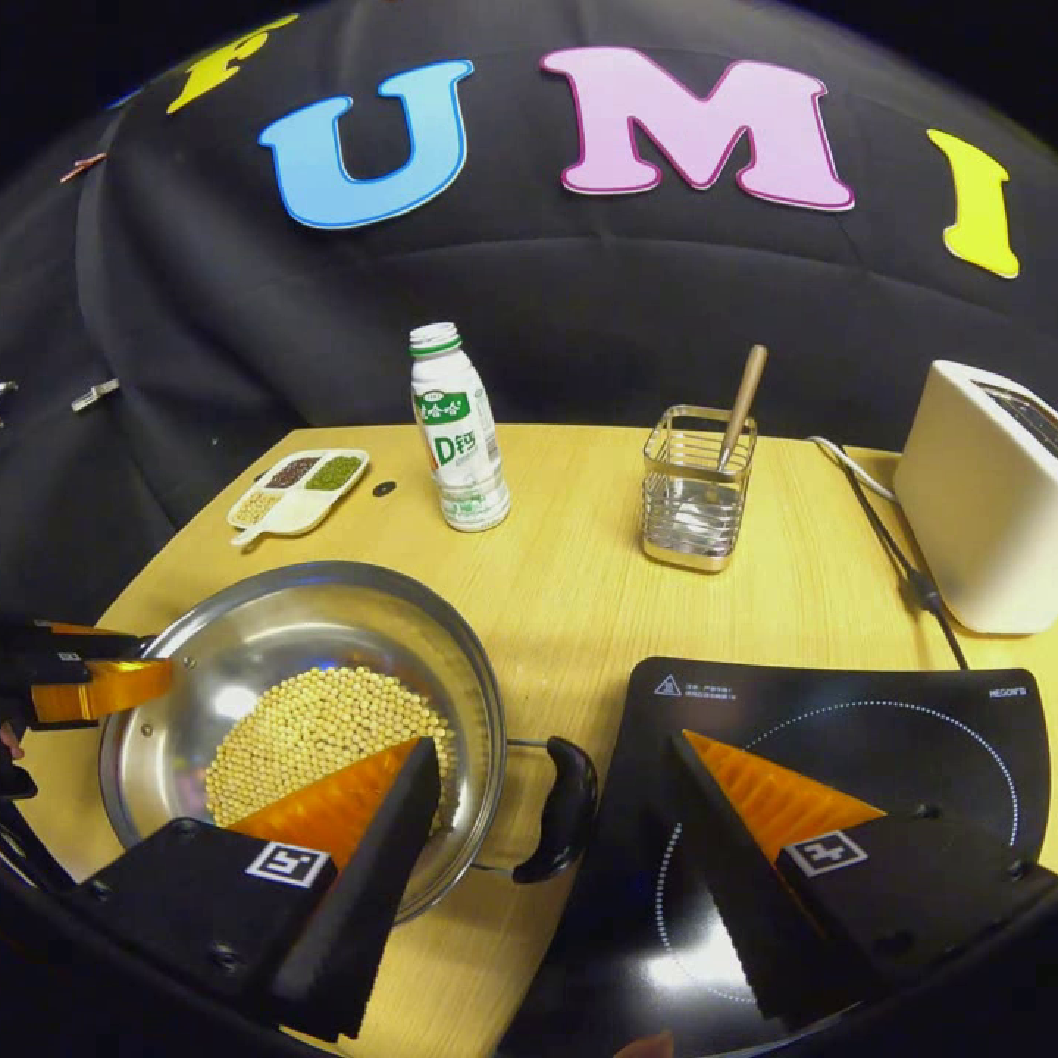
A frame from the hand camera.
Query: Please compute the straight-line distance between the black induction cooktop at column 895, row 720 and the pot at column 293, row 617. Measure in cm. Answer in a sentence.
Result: As the crow flies, the black induction cooktop at column 895, row 720 to the pot at column 293, row 617 is 36.5 cm.
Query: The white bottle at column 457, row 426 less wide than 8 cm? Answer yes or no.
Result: Yes.
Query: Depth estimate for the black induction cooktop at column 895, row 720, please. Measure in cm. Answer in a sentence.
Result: In camera coordinates, the black induction cooktop at column 895, row 720 has a depth of 18.3 cm.
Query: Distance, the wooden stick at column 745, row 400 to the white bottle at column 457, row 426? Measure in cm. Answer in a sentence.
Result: distance from the wooden stick at column 745, row 400 to the white bottle at column 457, row 426 is roughly 23.5 cm
